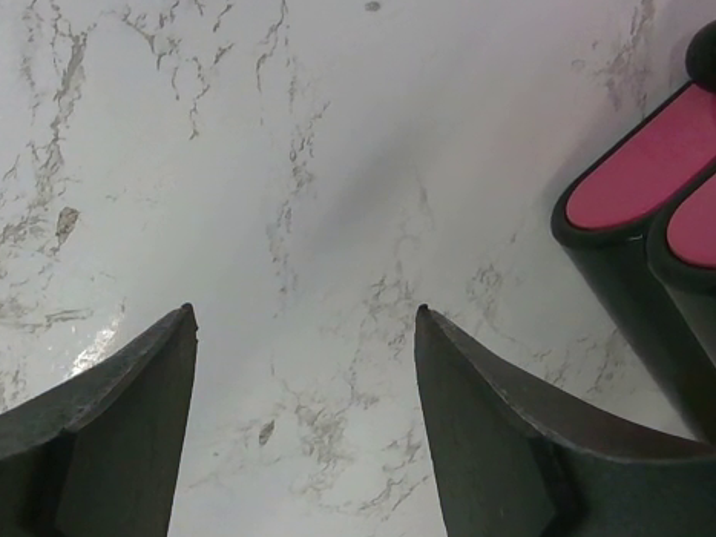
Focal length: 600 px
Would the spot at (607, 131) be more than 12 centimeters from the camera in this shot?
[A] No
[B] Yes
B
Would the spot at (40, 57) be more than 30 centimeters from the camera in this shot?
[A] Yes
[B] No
B
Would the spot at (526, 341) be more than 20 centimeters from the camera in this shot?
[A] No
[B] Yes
B
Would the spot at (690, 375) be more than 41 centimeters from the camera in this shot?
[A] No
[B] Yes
A
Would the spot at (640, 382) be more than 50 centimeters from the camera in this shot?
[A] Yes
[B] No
B
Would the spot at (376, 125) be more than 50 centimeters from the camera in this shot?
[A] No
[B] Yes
A
